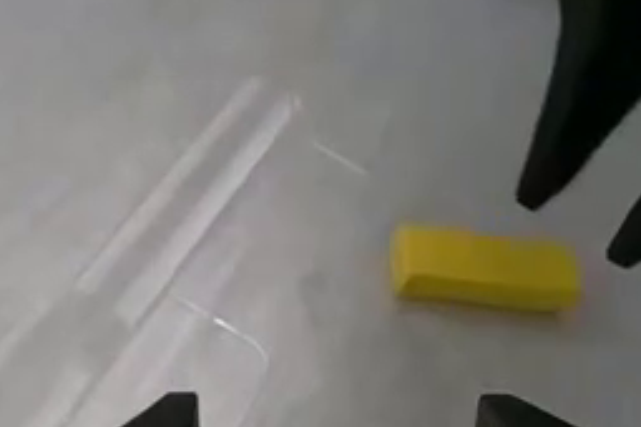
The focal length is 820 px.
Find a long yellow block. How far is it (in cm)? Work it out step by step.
Location: (486, 267)
Endpoints: (391, 259), (578, 280)
Apparent size = sqrt((578 - 391)**2 + (280 - 259)**2) = 188 px
Actual size ~ 7.8 cm
Depth = focal length * actual size / apparent size = 820 * 7.8 / 188 = 34.0 cm
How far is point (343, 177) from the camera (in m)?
0.359
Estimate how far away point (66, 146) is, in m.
0.336
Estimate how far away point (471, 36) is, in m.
0.440
